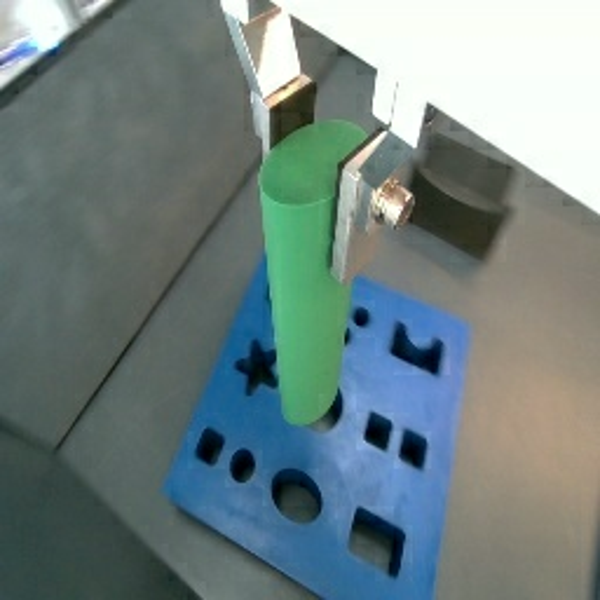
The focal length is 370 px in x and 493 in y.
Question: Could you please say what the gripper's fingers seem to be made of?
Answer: They seem to be made of metal.

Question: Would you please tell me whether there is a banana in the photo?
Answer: No, there isn't.

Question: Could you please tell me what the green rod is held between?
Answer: The metal gripper jaws

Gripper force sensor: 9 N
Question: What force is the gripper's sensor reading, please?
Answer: The gripper's force sensor reads 9 N.

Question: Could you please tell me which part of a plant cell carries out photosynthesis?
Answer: The chloroplast

Question: How far into the scene is the point at (465, 282), counting from the camera? Report lengths in centimetres. Round it.
Answer: 46 cm

Question: Can you tell if the spot at (458, 200) is more than 20 cm away from the camera? (yes/no)
Answer: yes

